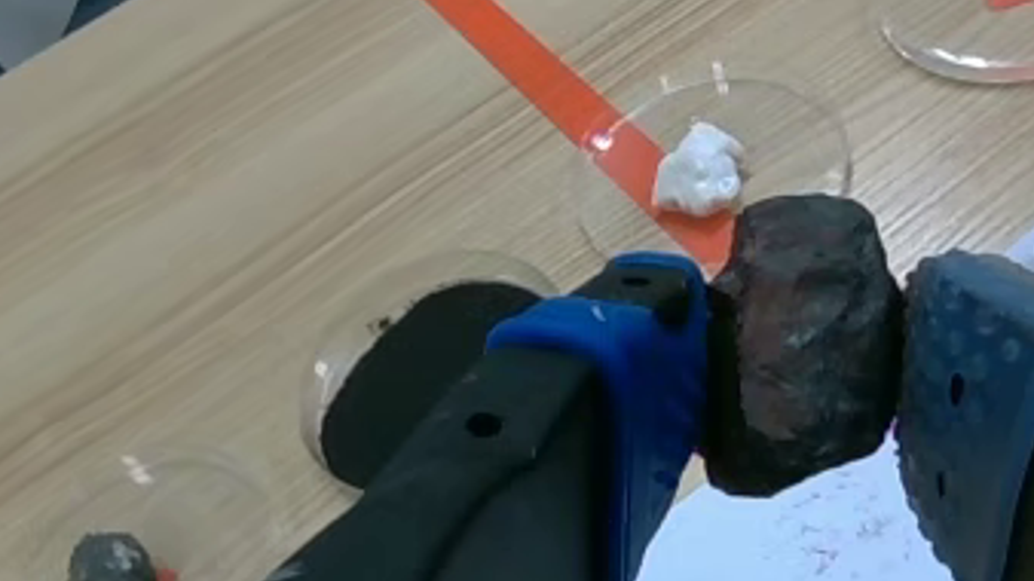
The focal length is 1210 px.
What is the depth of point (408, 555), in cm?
8.7
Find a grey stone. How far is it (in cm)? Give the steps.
Pixel: (803, 383)
Opposite edges: (712, 342), (901, 350)
Apparent span = √((901 − 712)² + (350 − 342)²) = 189 px
Actual span ≈ 2.0 cm
Distance from the camera = focal length × actual span ÷ apparent span = 1210 × 2.0 ÷ 189 = 12.8 cm
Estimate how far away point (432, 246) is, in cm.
40.9
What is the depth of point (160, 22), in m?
0.531
